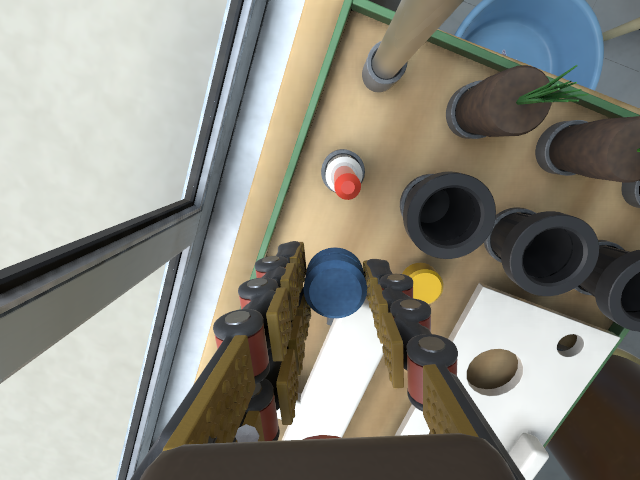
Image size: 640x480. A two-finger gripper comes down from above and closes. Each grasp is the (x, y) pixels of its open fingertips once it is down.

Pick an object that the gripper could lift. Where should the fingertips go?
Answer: [[495, 286], [560, 194]]

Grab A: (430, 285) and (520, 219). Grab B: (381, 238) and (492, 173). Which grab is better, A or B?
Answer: B

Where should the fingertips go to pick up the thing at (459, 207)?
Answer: [[403, 251], [469, 159]]

